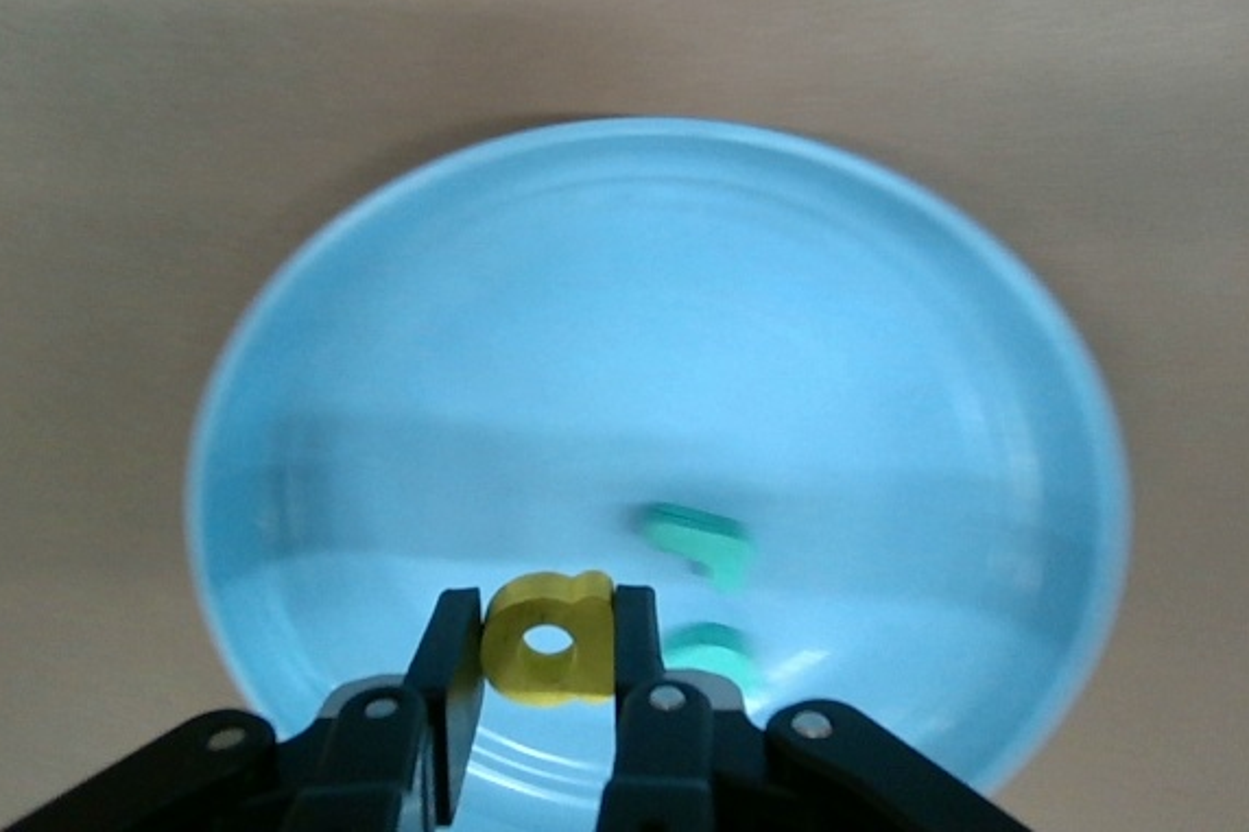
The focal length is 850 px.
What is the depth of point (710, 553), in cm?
19.8
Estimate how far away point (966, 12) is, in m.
0.164
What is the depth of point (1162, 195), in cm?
17.5
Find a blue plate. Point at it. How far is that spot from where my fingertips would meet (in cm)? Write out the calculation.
Where the fingertips would meet: pixel (547, 637), depth ≈ 16.4 cm
Blue plate: pixel (586, 324), depth ≈ 18.3 cm
Ahead = object depth - fingertip depth = 18.3 - 16.4 = 1.9 cm
Right of the fingertips ≈ 0.7 cm
Down from the fingertips ≈ -6.1 cm
Total distance = √(ahead² + right² + down²) = √(1.9² + 0.7² + (-6.1)²) = 6.4 cm
